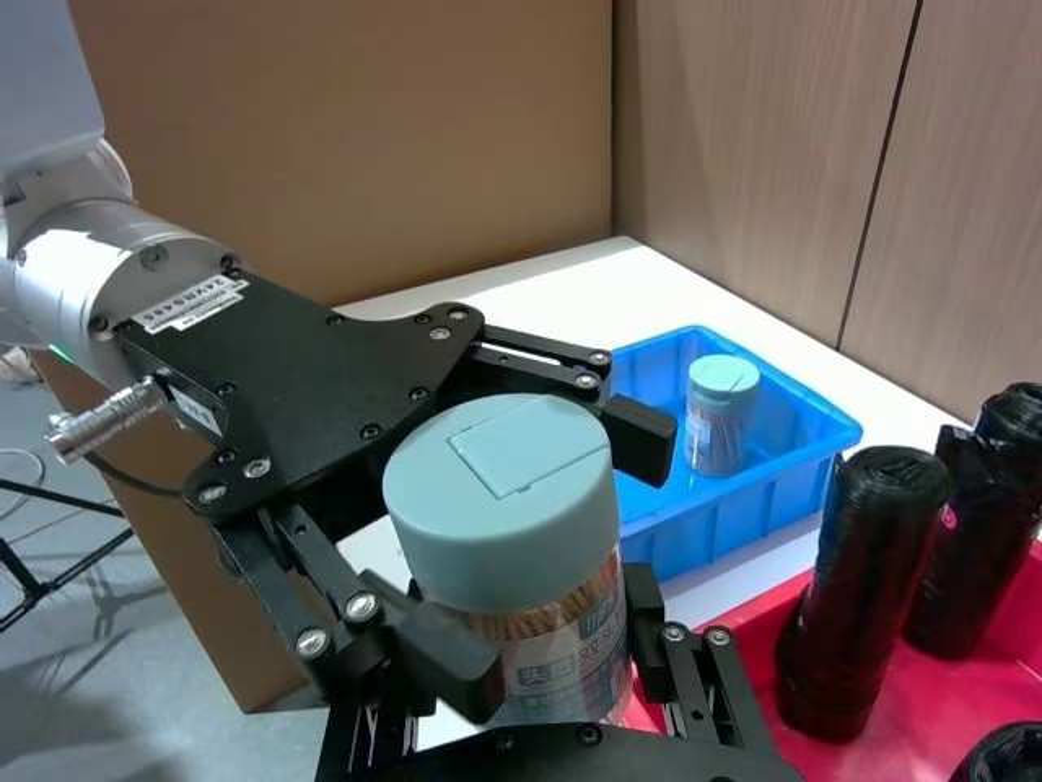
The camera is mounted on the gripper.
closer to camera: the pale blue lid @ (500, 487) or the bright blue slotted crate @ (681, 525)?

pale blue lid

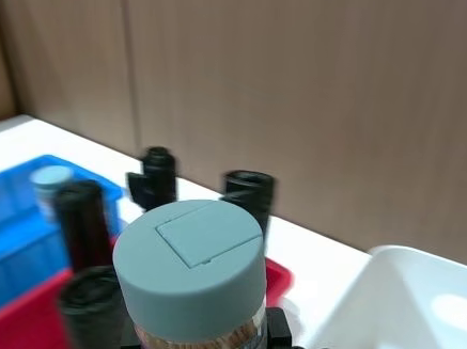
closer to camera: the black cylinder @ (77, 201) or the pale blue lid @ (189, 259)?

pale blue lid

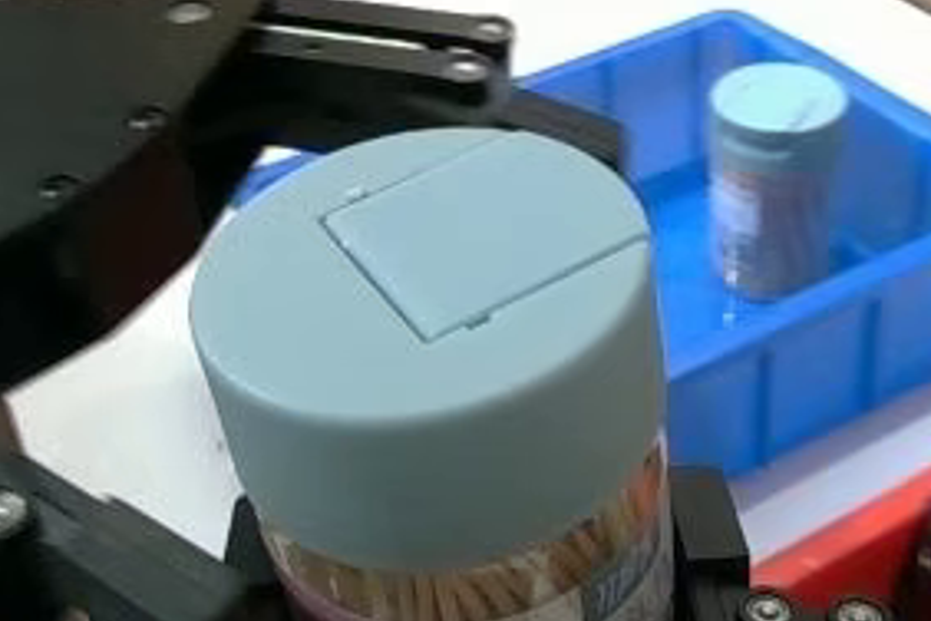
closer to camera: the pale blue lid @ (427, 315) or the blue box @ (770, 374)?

pale blue lid

